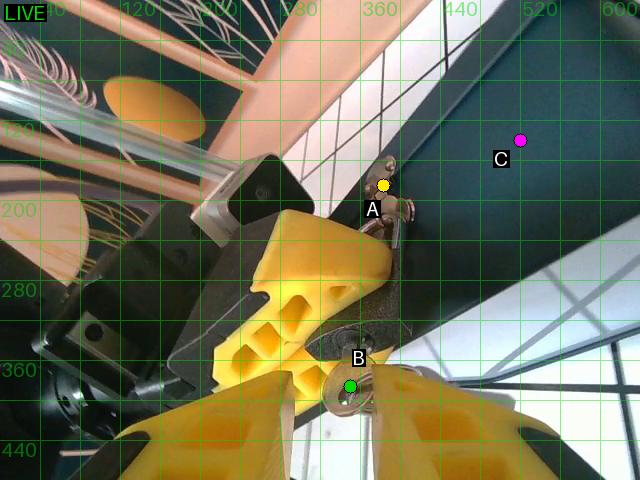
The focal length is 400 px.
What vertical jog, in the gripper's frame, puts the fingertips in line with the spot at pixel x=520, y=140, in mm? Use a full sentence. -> In the eye-in-hand camera, the up/down gap between the gripper's aim and the spot at pixel x=520, y=140 is 50 mm up.
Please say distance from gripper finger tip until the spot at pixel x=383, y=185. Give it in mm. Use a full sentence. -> Measured at the fingertips, my distance to the spot at pixel x=383, y=185 is 83 mm.
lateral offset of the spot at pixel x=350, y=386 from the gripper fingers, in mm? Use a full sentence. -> The arm's lateral step to align the jaws with the spot at pixel x=350, y=386 is 6 mm to the right.
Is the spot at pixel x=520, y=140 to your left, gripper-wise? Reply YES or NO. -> NO
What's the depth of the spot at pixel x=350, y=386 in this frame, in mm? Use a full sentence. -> Along the camera's viewing axis, the spot at pixel x=350, y=386 is 99 mm out.
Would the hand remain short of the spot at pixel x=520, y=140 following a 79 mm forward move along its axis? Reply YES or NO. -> NO
